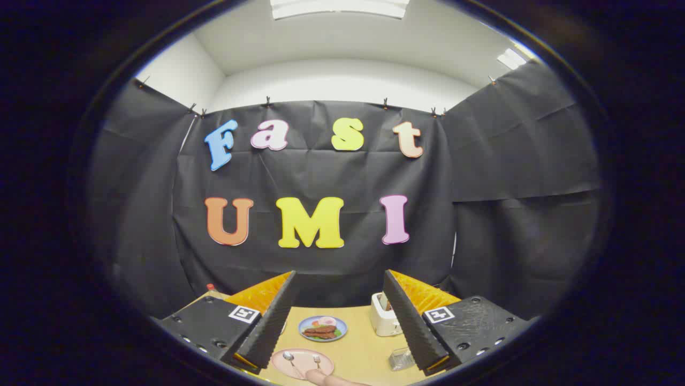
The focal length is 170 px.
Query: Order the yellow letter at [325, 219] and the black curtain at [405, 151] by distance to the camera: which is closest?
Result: yellow letter
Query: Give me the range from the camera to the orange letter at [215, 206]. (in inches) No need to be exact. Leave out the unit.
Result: 32
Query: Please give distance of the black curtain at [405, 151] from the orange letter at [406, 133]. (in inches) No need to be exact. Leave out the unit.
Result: 7
